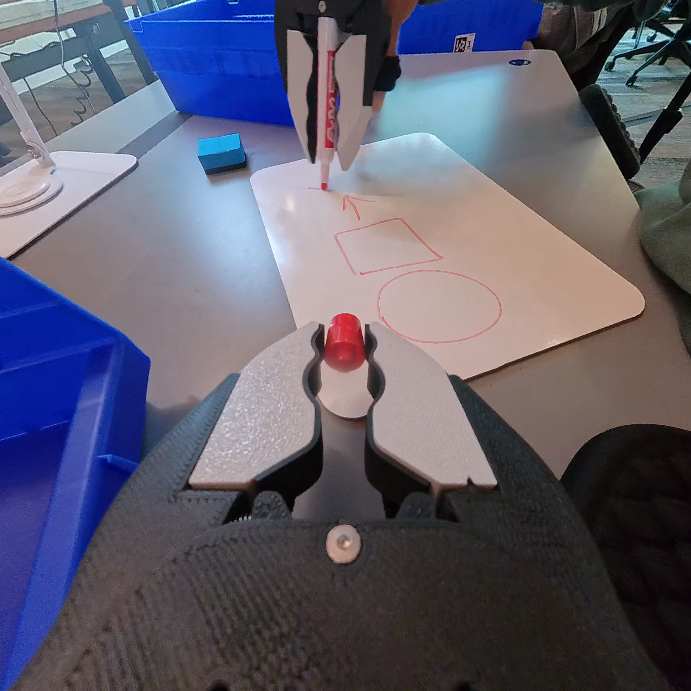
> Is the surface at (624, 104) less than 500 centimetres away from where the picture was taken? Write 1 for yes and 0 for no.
1
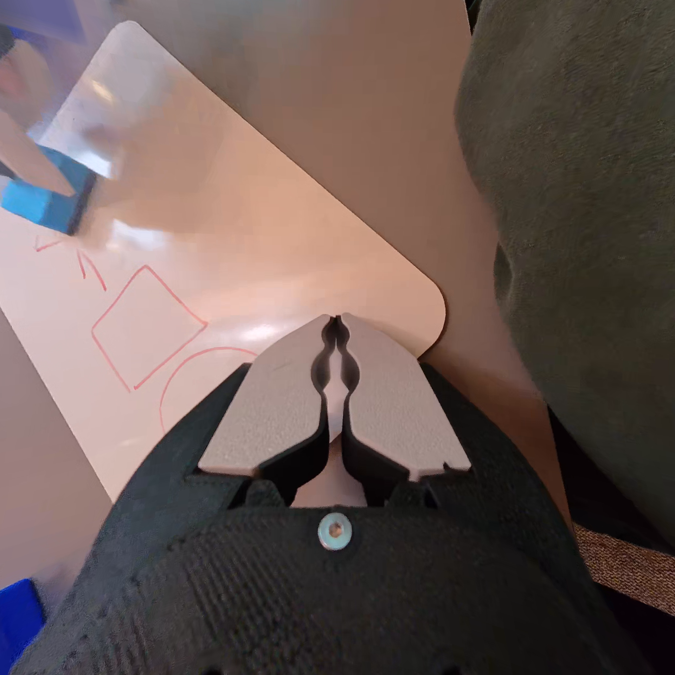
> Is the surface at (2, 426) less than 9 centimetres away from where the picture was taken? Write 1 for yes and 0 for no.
0
